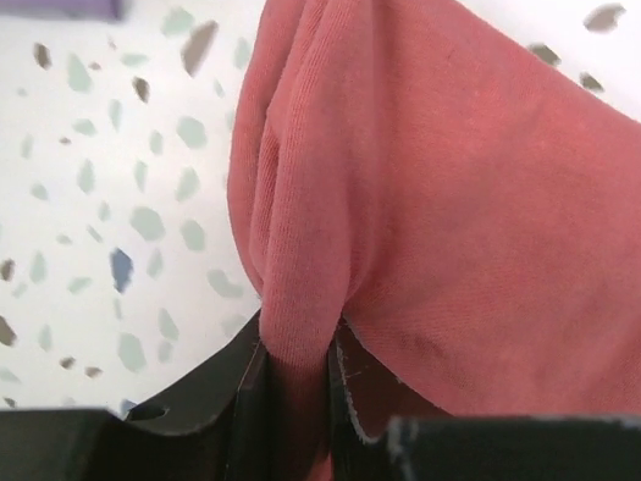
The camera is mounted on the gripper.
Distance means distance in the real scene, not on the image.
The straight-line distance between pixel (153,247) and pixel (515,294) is 6.7 inches.
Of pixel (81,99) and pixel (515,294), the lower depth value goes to pixel (515,294).
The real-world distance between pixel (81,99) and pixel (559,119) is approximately 8.9 inches.
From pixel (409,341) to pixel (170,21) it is 7.6 inches.
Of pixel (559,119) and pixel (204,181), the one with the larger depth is pixel (204,181).
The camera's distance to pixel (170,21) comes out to 9.2 inches.
